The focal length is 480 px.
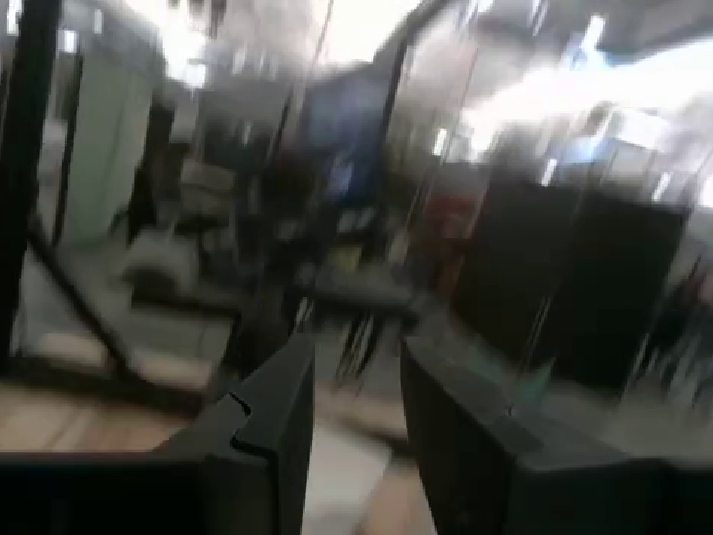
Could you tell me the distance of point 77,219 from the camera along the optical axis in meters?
3.905

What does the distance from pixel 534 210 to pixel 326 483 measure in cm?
357.9

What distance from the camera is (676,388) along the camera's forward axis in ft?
14.076

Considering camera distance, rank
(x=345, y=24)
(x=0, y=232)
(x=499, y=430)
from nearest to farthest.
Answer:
1. (x=499, y=430)
2. (x=0, y=232)
3. (x=345, y=24)

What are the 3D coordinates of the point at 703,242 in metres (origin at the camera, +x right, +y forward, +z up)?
(2.790, 4.136, 0.197)

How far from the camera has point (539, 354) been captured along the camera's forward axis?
12.601 feet

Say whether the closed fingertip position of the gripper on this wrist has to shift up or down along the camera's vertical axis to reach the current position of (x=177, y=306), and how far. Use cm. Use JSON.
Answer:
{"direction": "down", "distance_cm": 6.9}

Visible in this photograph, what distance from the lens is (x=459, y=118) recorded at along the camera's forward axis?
4077 millimetres

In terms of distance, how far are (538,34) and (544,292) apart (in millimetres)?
2077

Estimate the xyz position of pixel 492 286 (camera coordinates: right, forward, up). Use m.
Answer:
(1.050, 3.873, -0.146)

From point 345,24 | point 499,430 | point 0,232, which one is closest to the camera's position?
point 499,430

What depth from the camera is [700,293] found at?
4.182 m

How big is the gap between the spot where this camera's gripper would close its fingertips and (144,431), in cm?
63.2

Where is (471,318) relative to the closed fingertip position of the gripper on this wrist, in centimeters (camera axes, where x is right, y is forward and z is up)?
(90.4, 381.8, -38.9)

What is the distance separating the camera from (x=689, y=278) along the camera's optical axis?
4.163 metres

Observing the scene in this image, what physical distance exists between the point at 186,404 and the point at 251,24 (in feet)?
12.515

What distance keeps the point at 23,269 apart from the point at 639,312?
13.481ft

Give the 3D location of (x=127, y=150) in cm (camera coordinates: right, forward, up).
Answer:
(-191.8, 385.8, 97.5)

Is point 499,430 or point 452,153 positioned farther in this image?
point 452,153

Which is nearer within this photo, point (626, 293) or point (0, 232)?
point (0, 232)

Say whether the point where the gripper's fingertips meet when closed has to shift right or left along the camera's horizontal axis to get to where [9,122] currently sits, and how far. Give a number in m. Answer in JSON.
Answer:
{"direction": "left", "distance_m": 0.438}

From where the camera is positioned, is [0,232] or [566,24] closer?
[0,232]

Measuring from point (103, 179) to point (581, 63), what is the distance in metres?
4.053

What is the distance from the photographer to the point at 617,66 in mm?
4063

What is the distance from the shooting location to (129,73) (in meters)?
3.793

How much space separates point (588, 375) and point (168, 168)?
3.729 m

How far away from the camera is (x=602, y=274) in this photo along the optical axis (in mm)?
3750
